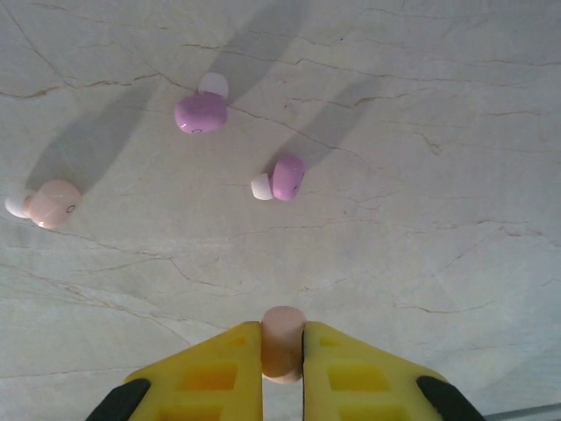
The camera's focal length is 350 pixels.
Q: How far does the camera sit from the pale pink earbud near (283, 344) (cm)? Roughly is fine. Use a full sentence.
A: Judging by eye, the pale pink earbud near (283, 344) is 9 cm from the camera.
Q: Which one's further back, the point at (17, 53) or the point at (399, 304)? Use a full sentence.
A: Of the point at (17, 53) and the point at (399, 304), the more remote from the camera is the point at (399, 304).
Q: Can you tell me whether the point at (234, 340) or the point at (521, 292) is closer to the camera? Use a full sentence.
A: Comparing how far the point at (234, 340) and the point at (521, 292) are from the camera, the nearer is the point at (234, 340).
Q: Which is at a greater distance from the camera, the point at (510, 180) or the point at (55, 339)? Use a full sentence.
A: Comparing the point at (510, 180) with the point at (55, 339), the object at greater depth is the point at (510, 180).
